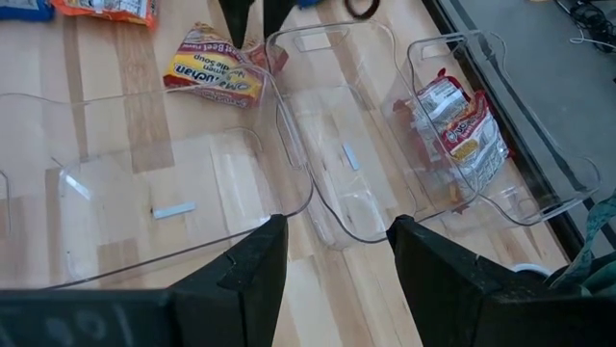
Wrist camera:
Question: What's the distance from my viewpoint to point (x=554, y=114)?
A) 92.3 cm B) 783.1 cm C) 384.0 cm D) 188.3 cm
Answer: D

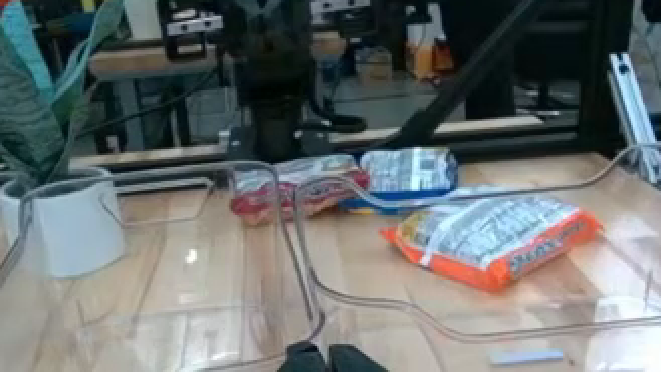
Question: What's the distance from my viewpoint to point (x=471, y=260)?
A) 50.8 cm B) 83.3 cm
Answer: A

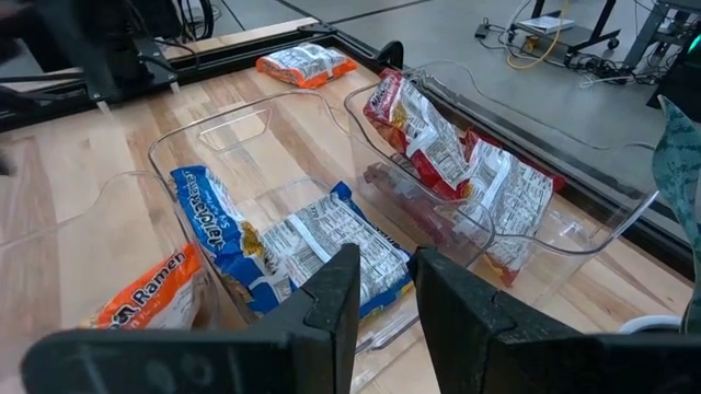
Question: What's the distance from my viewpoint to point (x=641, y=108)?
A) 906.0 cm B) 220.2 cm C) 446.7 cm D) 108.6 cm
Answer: B

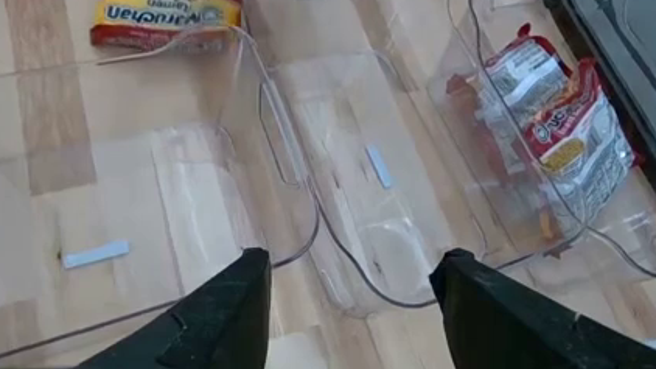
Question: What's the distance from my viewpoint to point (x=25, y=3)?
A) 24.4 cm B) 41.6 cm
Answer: B

